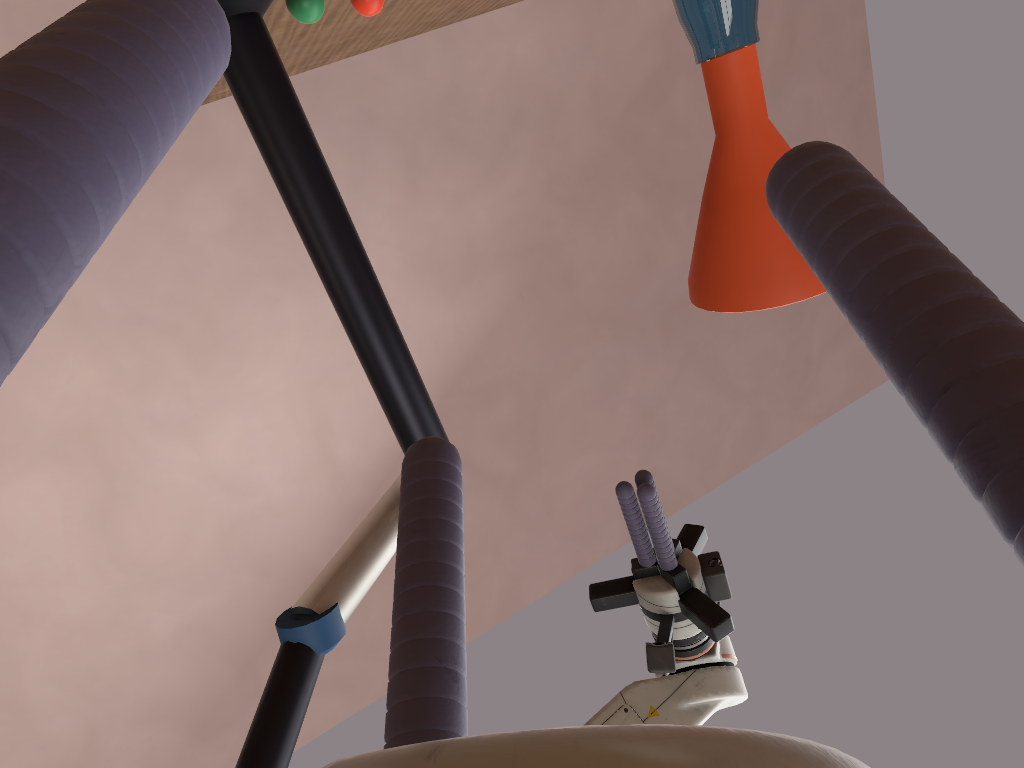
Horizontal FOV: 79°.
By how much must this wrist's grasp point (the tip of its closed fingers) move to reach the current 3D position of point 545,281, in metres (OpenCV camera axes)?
(0.126, -0.339, 2.114)

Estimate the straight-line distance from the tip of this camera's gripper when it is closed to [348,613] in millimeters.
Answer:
515

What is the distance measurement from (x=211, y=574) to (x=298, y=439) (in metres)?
0.52

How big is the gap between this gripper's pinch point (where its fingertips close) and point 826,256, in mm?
68

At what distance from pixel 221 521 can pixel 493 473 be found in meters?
0.93

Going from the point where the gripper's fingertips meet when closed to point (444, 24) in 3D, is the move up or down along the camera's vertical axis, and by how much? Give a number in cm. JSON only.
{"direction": "up", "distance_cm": 65.6}

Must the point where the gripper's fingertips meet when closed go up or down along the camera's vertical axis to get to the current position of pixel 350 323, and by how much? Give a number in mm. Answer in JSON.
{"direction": "up", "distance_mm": 35}

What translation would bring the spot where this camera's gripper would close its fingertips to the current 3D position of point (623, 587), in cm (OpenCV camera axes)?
(11.6, 23.1, 48.2)

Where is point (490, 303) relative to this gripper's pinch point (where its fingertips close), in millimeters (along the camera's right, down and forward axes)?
(-69, -252, 2051)

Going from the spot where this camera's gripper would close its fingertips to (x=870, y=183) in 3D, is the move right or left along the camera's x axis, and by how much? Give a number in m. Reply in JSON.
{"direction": "right", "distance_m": 0.067}

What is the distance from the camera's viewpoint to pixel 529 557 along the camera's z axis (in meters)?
2.51

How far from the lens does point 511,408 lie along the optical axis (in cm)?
231.8

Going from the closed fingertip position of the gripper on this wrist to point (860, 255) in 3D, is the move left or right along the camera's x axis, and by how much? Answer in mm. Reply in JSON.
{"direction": "right", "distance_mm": 60}

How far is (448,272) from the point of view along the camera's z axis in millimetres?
2104

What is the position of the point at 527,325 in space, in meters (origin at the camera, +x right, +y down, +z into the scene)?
(0.056, -0.211, 2.264)

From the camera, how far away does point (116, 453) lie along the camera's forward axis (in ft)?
6.03

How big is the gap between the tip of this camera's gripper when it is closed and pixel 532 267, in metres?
2.12

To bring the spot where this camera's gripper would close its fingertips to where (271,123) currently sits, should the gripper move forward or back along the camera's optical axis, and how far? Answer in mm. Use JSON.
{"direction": "forward", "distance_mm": 449}

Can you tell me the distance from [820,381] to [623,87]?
1640mm

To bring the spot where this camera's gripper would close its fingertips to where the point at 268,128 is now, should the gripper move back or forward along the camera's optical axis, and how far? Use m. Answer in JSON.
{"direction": "forward", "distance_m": 0.450}
